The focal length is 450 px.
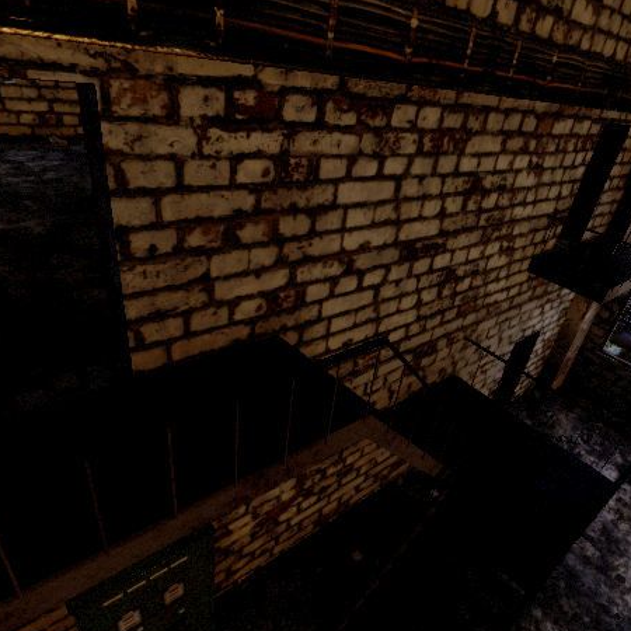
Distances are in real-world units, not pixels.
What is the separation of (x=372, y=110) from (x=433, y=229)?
1903 mm

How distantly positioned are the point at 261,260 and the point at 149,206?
1.12 m

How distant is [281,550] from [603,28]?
8.77m

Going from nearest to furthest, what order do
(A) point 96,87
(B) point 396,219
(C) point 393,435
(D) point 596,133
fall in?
(A) point 96,87 → (C) point 393,435 → (B) point 396,219 → (D) point 596,133

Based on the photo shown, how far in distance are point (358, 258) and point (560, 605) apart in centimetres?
645

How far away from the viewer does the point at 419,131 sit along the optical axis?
4.64 m

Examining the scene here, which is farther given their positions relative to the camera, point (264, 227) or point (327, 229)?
point (327, 229)

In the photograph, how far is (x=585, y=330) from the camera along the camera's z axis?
10830 millimetres

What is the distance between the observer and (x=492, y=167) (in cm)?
574

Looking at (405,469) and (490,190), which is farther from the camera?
(405,469)

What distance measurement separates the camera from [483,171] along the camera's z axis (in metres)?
5.65

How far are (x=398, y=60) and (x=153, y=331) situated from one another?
314cm

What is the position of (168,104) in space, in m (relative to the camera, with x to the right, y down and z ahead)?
(-0.96, -1.39, 3.10)

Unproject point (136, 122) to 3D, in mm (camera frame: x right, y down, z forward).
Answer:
(-1145, -1239, 3038)

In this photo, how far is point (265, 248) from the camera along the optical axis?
13.5ft

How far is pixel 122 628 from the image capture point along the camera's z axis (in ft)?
14.8

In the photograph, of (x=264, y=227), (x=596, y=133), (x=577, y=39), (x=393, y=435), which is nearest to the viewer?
(x=264, y=227)

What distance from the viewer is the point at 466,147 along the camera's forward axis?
5226 millimetres

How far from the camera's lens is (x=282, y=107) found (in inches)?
142

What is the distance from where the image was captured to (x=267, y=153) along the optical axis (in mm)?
3701

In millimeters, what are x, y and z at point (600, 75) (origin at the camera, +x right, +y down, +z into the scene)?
(4018, -3367, 6179)

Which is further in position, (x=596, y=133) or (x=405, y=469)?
(x=405, y=469)

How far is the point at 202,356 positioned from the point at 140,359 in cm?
57
